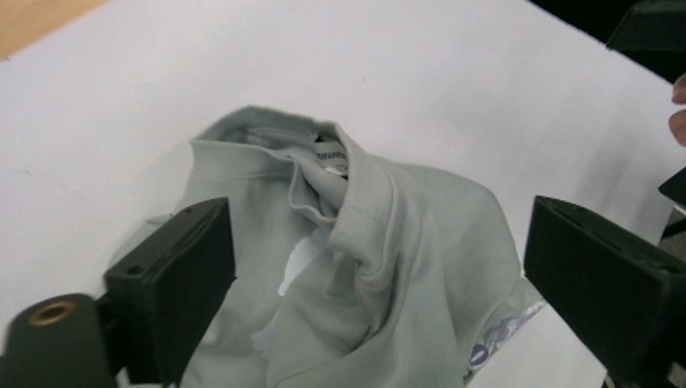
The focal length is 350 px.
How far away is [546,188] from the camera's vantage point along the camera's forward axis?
0.948 feet

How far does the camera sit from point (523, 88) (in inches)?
12.88

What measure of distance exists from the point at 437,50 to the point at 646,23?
6.84 inches

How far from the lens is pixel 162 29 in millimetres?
307

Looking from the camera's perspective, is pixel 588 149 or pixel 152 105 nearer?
pixel 152 105

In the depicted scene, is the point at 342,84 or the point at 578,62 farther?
the point at 578,62

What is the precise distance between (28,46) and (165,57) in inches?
4.40

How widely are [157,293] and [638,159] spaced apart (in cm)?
38.9

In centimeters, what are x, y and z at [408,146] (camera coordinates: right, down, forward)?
(5.4, -4.0, 29.0)

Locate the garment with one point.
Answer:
[405, 243]

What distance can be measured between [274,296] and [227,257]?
0.142m

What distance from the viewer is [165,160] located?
0.263 meters

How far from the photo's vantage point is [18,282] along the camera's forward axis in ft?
0.729

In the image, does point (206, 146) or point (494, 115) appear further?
point (494, 115)

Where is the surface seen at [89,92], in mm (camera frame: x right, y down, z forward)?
(-202, -81, 277)

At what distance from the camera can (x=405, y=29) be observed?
13.35 inches

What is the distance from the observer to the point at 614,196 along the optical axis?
0.293m

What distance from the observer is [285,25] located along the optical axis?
325mm
